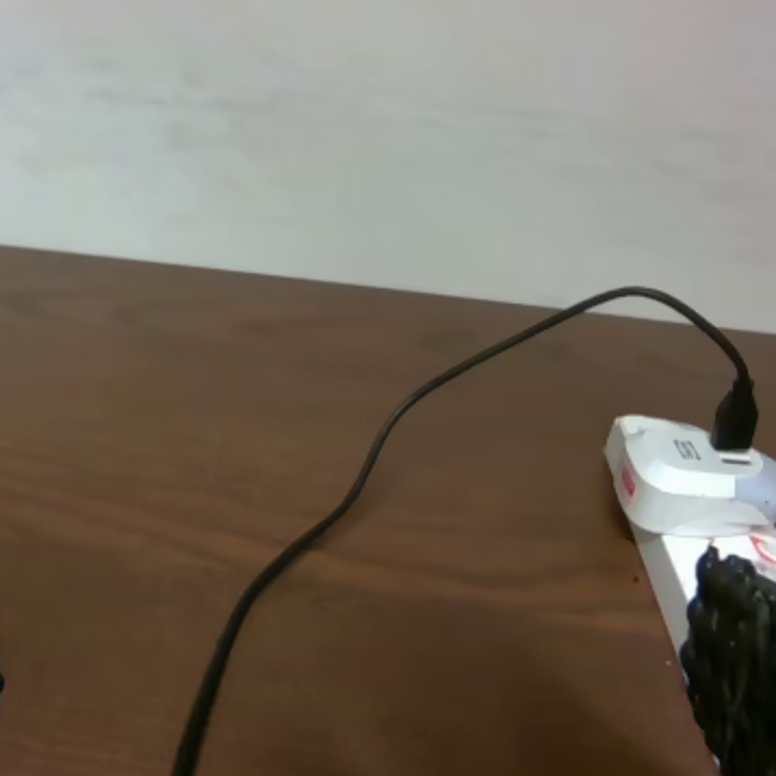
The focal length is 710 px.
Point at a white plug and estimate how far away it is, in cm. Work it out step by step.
Location: (694, 490)
Edge pixels: (683, 533), (704, 431)
Apparent span = √((704 - 683)² + (533 - 431)²) = 104 px
Actual span ≈ 4.9 cm
Distance from the camera = focal length · actual span / apparent span = 710 · 4.9 / 104 = 33.5 cm
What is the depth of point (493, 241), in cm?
58.8
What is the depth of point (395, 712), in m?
0.27
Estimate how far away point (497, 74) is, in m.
0.53
